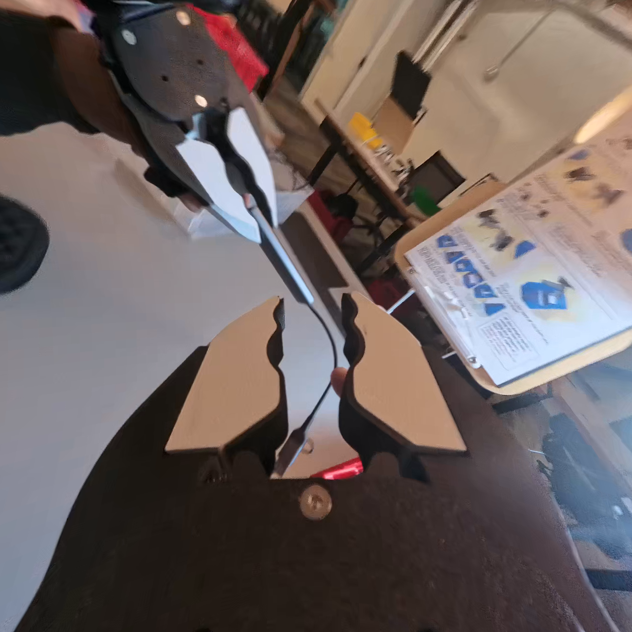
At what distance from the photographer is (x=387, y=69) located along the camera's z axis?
4268 millimetres

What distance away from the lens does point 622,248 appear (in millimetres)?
406

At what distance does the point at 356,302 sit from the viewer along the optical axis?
4.68 inches

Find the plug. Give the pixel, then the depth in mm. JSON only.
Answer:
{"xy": [294, 444], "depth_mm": 312}

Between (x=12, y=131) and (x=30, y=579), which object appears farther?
(x=12, y=131)

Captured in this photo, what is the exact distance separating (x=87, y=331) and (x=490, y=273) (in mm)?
581

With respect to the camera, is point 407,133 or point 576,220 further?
point 407,133

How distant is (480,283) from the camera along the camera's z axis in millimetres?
469

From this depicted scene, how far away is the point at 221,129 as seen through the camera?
20.4 centimetres

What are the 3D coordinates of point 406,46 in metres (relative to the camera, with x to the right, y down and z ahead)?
(1.392, -4.160, 4.099)

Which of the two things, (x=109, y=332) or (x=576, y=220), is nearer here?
(x=109, y=332)

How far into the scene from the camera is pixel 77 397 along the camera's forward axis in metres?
0.239

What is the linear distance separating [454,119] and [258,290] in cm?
512.1

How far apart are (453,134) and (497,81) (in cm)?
73.5

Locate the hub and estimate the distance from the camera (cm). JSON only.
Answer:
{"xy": [285, 261], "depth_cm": 25.3}

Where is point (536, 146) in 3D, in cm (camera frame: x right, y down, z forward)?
(292.3, -224.6, 351.7)

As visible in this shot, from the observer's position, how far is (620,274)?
40.2 centimetres

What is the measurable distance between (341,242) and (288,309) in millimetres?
2256

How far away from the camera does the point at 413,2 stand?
3681mm
